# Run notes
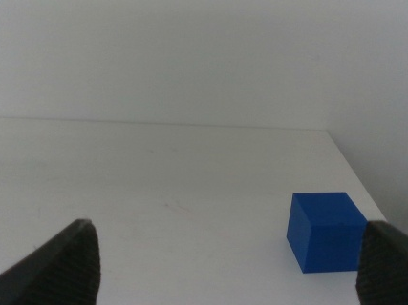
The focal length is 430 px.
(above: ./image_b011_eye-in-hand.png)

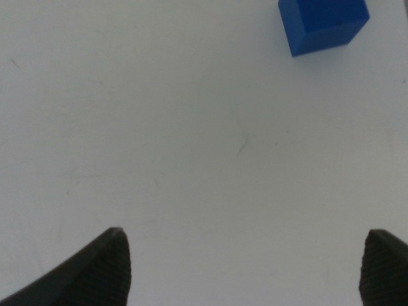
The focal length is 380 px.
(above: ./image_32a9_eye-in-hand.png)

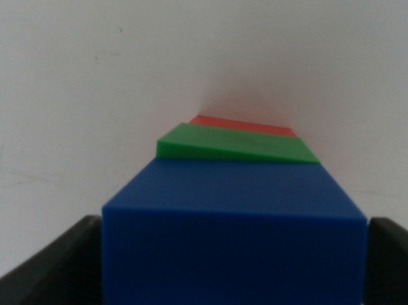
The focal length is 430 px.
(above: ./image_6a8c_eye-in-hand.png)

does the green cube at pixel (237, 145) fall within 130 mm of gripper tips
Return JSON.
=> {"value": true}
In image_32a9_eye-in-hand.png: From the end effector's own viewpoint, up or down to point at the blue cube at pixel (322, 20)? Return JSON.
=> {"value": "up"}
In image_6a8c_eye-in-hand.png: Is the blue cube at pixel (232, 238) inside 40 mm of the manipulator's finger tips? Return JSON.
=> {"value": true}
